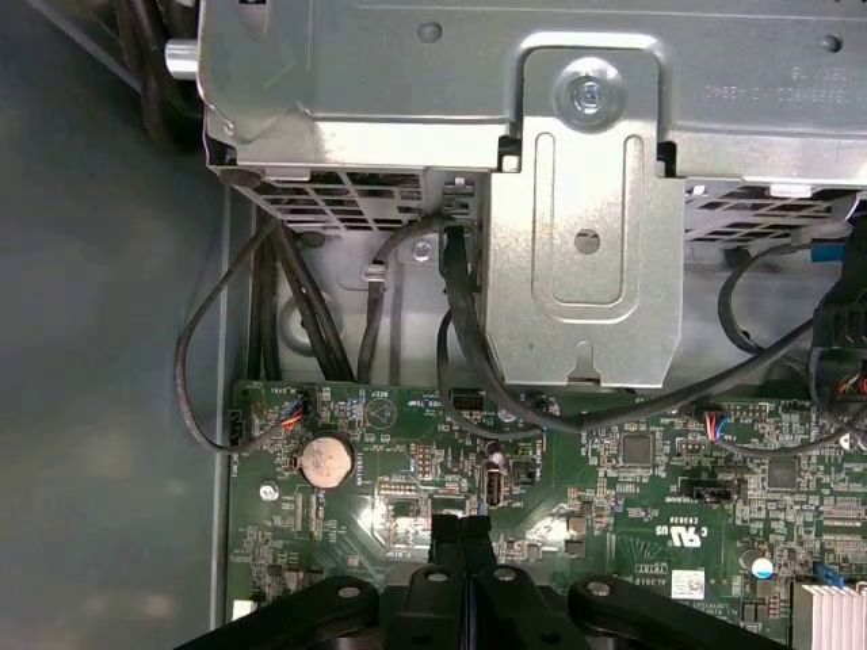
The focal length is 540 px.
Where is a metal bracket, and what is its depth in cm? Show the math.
Position in the image: (585, 229)
Edge pixels: (581, 343), (588, 49)
Span in pixels = sqrt((588 - 581)^2 + (343 - 49)^2) = 294 px
Physical span ≈ 7.3 cm
Distance from the camera = focal length * physical span / span in pixels = 540 * 7.3 / 294 = 13.4 cm
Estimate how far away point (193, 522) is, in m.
0.192
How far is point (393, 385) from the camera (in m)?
0.215
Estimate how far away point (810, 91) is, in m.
0.132
